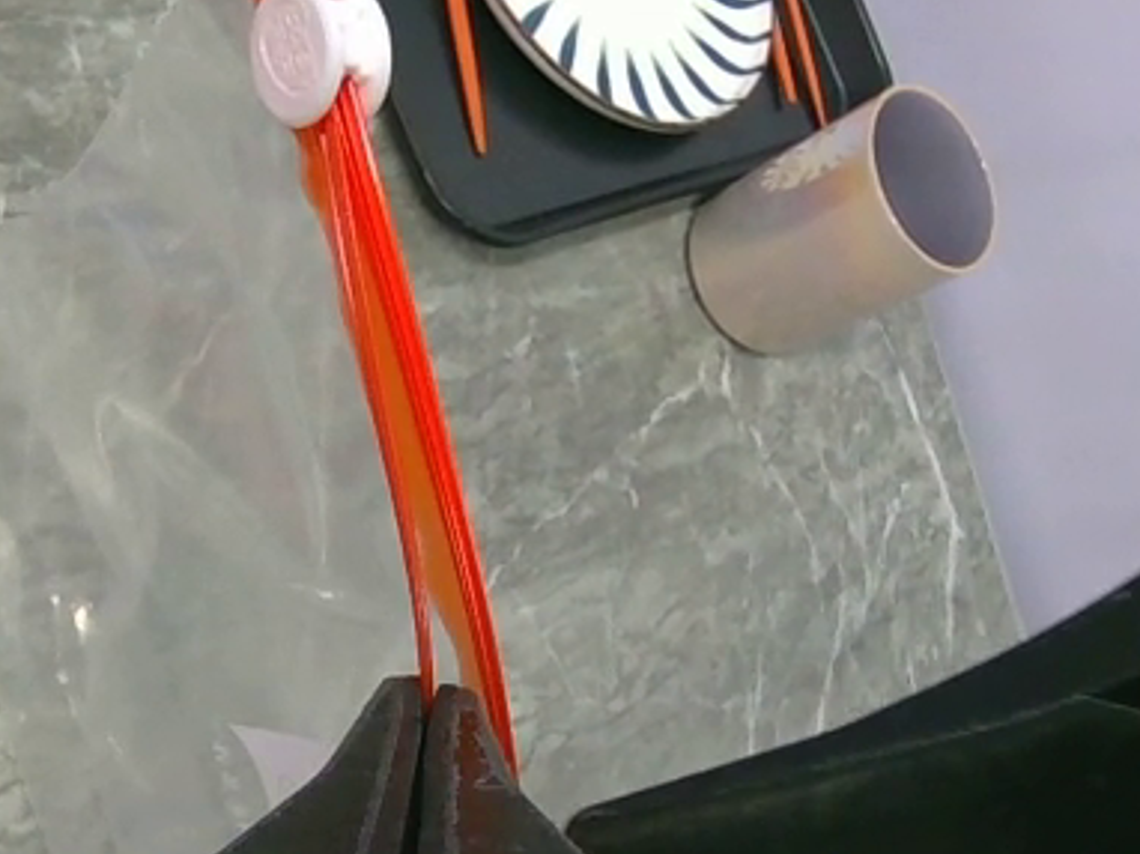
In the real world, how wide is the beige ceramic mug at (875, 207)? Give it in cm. From the image, the width of the beige ceramic mug at (875, 207) is estimated at 8.1 cm.
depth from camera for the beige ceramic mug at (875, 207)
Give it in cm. From where the picture was taken, the beige ceramic mug at (875, 207) is about 48.1 cm away.
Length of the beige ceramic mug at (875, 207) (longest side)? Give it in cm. At its longest, the beige ceramic mug at (875, 207) measures roughly 13.9 cm.
